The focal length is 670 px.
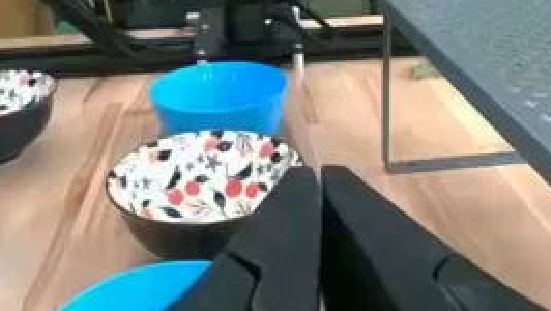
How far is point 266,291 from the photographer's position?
2.63 inches

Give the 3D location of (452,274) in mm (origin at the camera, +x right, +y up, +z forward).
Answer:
(18, -12, 70)

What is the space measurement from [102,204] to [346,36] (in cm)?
41.5

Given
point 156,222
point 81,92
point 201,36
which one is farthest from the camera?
point 201,36

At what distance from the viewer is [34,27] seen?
35.81 inches

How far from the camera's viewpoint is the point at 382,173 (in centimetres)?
51.9

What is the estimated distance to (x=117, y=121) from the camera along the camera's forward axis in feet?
2.09

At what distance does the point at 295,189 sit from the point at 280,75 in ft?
1.65

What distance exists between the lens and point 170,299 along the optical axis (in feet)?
1.10

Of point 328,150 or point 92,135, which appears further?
point 92,135

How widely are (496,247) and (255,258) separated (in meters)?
0.38

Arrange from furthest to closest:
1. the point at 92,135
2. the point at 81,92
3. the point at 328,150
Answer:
the point at 81,92 → the point at 92,135 → the point at 328,150

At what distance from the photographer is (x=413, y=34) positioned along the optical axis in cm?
39.6

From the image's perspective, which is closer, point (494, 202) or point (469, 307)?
point (469, 307)

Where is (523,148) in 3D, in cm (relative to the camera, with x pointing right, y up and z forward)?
(9.5, 0.3, 26.2)

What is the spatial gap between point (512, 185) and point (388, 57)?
12.9cm

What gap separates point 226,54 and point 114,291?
44.7 centimetres

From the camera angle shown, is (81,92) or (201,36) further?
(201,36)

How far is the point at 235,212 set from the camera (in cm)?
45.3

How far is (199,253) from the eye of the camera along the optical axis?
380 millimetres

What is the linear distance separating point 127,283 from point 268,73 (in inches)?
12.19

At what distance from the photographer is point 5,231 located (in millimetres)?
468

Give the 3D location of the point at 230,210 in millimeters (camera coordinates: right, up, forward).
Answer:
(-30, -36, 455)
